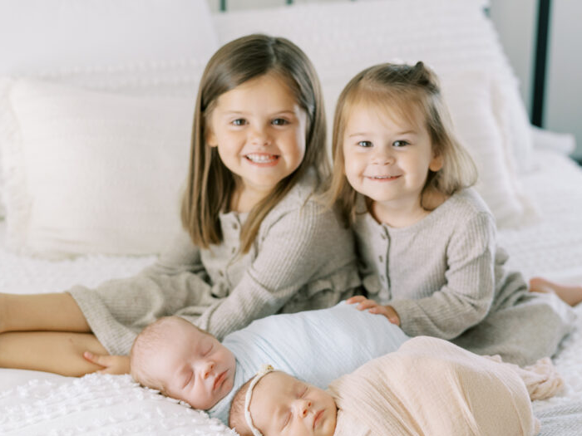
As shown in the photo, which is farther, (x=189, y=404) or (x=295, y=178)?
(x=295, y=178)

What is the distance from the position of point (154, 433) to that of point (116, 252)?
73cm

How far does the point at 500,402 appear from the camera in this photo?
1.11m

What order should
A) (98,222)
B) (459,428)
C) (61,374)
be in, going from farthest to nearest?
(98,222), (61,374), (459,428)

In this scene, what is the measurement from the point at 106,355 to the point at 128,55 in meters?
0.81

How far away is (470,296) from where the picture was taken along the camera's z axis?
146 cm

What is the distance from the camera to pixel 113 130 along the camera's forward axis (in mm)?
1826

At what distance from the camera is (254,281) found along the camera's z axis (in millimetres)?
1509

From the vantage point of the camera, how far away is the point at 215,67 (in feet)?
5.05

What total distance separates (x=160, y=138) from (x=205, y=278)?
1.08 feet

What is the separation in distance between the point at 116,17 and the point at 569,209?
1.11 meters

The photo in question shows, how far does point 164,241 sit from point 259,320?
47 centimetres

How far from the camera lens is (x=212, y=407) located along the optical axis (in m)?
1.26

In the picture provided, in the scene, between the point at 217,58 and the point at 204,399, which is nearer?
the point at 204,399

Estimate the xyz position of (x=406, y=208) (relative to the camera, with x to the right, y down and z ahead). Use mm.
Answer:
(198, -16, 1523)

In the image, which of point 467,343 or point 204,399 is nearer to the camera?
point 204,399

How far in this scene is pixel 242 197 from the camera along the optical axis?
5.44ft

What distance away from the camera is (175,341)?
1284 mm

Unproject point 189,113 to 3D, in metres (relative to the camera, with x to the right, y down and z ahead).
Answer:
(-0.21, -0.22, 1.88)

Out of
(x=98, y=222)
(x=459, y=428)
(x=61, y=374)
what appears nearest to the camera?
(x=459, y=428)

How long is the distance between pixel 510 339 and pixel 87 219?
2.79ft

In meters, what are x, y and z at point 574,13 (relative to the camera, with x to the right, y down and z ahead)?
(0.89, -0.65, 2.78)

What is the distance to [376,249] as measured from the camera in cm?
156
